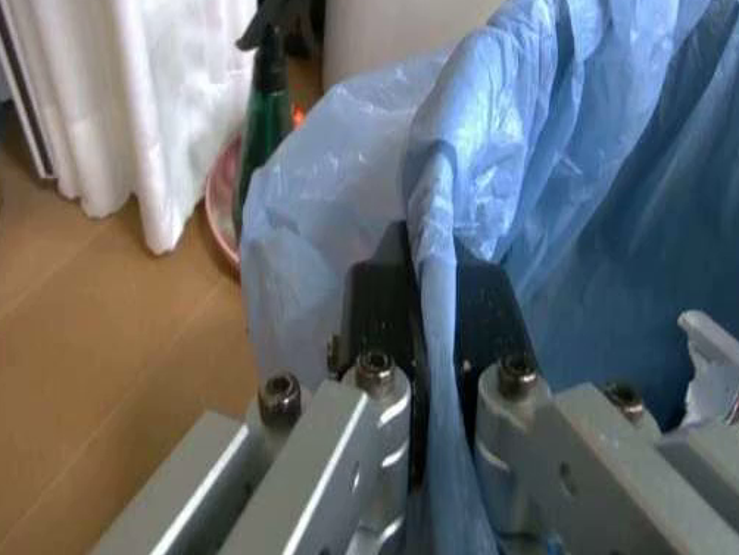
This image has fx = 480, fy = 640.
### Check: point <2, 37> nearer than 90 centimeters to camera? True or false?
True.

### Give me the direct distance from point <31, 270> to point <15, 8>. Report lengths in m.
Estimated: 0.187 meters.

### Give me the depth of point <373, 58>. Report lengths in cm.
58.3 centimeters from the camera.

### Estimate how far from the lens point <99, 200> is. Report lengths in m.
Around 0.517 meters.

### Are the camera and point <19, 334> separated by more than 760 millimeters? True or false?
False.

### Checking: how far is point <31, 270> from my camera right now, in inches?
I'd estimate 19.1 inches.

